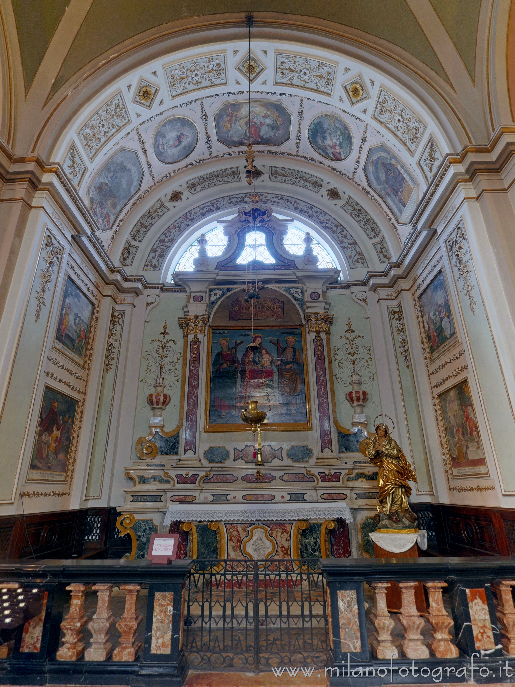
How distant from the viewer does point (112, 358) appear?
8.98 metres

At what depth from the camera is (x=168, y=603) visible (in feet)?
11.7

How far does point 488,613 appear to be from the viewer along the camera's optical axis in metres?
3.54

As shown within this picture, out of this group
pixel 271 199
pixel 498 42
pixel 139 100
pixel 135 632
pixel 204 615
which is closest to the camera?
pixel 135 632

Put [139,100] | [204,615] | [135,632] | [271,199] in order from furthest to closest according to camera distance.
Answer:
[271,199], [139,100], [204,615], [135,632]

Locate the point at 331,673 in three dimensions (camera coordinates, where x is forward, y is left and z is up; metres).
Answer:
(3.42, -0.61, -2.72)

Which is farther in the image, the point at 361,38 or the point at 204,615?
the point at 361,38

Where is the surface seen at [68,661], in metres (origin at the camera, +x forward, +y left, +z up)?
(3.46, 1.58, -2.65)

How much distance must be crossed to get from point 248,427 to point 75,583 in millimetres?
5225

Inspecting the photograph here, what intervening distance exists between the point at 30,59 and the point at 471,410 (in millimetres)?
8894

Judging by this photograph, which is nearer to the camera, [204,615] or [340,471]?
[204,615]

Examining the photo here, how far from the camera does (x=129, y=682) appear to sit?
3404 millimetres

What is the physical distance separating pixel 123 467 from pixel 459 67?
30.8 ft

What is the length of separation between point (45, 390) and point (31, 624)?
149 inches

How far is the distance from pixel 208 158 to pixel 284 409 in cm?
637

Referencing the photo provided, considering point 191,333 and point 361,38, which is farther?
point 191,333

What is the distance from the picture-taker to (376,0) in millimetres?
7047

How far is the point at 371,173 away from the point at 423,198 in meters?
2.38

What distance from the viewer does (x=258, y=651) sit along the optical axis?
3.64m

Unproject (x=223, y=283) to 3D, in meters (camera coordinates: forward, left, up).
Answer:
(9.95, 0.83, 1.44)

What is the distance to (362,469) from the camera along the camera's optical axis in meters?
7.82

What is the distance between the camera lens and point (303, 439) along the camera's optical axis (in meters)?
8.62

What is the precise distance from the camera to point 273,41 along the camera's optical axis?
775 centimetres
